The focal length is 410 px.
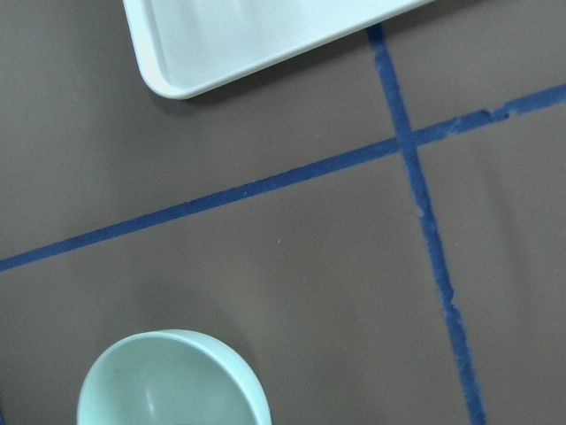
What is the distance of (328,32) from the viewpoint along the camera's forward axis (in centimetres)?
26.1

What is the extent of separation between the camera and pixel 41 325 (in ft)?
1.158

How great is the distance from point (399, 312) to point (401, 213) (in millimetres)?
64

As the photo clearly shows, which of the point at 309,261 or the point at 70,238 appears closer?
the point at 309,261

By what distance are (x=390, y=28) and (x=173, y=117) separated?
0.165 m

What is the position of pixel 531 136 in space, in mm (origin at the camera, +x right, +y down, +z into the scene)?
(145, -44, 239)

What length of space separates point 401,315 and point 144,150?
0.731ft

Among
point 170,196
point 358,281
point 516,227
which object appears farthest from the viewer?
point 170,196

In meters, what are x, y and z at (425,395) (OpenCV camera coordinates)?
(0.091, 0.118, 0.261)

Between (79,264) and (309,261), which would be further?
(79,264)

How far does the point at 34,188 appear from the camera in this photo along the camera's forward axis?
35.1 cm

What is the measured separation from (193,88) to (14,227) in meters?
0.212

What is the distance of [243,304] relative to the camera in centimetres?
29.7

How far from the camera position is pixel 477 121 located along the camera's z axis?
247mm

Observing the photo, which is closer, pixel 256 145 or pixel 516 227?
pixel 516 227

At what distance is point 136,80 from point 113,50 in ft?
0.107

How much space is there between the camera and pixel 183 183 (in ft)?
1.010

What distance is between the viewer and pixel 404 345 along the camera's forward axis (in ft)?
0.867

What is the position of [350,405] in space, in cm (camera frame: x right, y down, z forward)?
(4.5, 13.1, 27.6)

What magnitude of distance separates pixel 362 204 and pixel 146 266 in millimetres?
174

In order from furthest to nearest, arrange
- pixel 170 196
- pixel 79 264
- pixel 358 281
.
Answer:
pixel 79 264
pixel 170 196
pixel 358 281

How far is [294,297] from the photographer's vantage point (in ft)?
0.936

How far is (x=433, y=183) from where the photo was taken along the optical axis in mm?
256
